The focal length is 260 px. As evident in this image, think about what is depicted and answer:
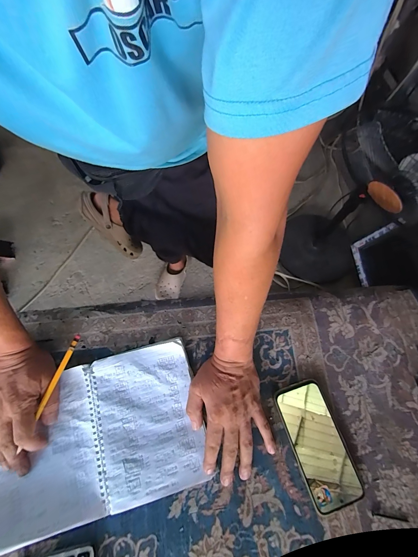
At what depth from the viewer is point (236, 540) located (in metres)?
0.35

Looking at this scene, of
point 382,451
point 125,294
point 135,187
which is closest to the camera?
point 382,451

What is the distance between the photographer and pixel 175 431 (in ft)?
1.26

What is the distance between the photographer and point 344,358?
16.83 inches

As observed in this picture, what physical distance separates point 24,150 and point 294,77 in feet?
6.10

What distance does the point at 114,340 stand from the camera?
0.43m

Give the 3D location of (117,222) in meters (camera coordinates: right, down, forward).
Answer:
(-0.293, -0.178, 0.836)

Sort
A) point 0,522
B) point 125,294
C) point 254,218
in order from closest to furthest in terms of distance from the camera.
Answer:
point 254,218, point 0,522, point 125,294

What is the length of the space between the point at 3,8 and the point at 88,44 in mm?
47

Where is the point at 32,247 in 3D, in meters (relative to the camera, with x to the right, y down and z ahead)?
(-0.885, -0.157, 1.304)

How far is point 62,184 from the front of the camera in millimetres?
1474

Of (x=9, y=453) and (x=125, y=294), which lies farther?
(x=125, y=294)

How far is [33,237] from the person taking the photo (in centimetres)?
132.6

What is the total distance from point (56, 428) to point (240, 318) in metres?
0.32

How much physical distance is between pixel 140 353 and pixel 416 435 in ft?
1.44

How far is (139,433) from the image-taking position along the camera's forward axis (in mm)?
380

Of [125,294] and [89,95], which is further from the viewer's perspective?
[125,294]

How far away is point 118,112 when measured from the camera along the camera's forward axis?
241mm

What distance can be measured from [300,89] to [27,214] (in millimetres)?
1620

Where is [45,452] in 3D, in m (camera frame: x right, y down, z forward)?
(-0.234, 0.250, 0.374)

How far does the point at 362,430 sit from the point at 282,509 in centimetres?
16.2

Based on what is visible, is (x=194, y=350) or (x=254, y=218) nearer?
(x=254, y=218)

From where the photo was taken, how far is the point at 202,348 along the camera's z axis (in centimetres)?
43.1
